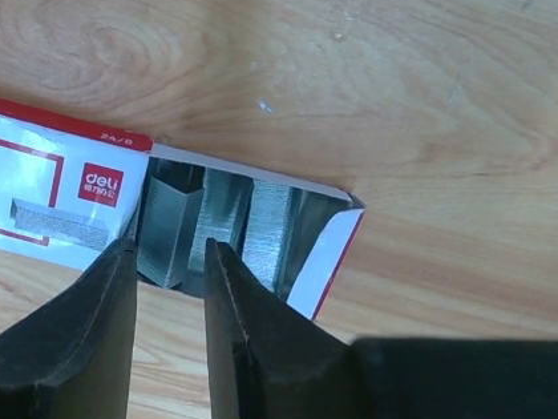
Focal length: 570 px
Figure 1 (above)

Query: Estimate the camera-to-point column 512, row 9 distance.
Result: Around 140 mm
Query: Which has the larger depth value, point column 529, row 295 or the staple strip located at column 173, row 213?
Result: Point column 529, row 295
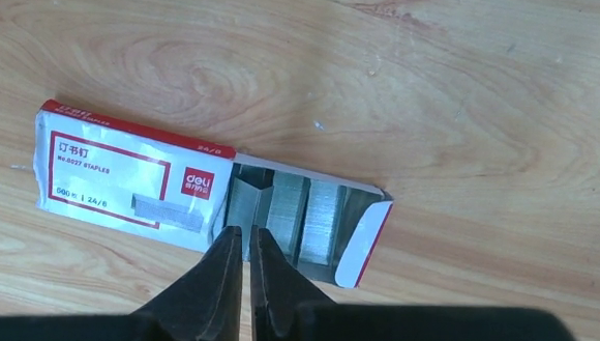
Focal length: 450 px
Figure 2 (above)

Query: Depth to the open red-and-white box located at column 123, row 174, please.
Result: Around 147 mm
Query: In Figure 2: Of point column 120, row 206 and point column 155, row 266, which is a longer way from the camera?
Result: Point column 155, row 266
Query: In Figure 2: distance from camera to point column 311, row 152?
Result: Around 158 mm
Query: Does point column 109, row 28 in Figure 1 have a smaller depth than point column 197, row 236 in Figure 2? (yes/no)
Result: Yes
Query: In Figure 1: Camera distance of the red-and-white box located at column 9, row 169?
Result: Around 133 mm
